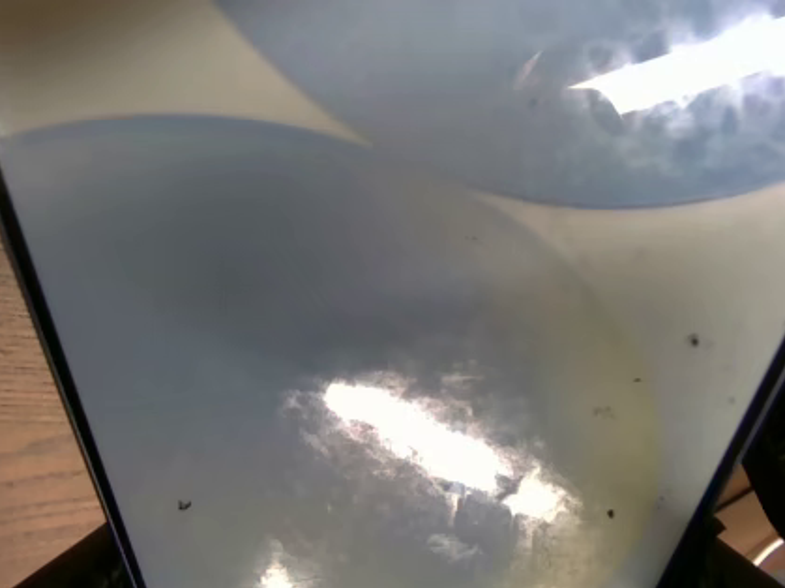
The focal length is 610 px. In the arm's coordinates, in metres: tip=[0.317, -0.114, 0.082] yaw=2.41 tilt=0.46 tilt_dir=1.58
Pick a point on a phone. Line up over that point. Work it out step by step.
Phone: at (358, 300)
Going straight down, the gripper lands at: (257, 226)
Offset right in the picture ≈ -0.001 m
Offset up in the picture ≈ 0.053 m (measured in the arm's xy plane; from this camera angle, the point appears below the landing spot)
Picture right, in the arm's axes = (cos(yaw), sin(yaw)) = (cos(2.41), sin(2.41)) = (-0.744, 0.668)
Picture up, in the arm's axes = (-sin(yaw), cos(yaw)) = (-0.668, -0.744)
Move = offset right · picture right + offset up · picture up = -0.001 · (-0.744, 0.668) + 0.053 · (-0.668, -0.744) = (-0.035, -0.040) m
Target = tip + move = (0.317, -0.114) + (-0.035, -0.040) = (0.282, -0.154) m
Distance to move = √((-0.035)² + (-0.040)²) = 0.053 m
Lined up already (within 0.02 m)? 0.053 ≥ 0.02, so no
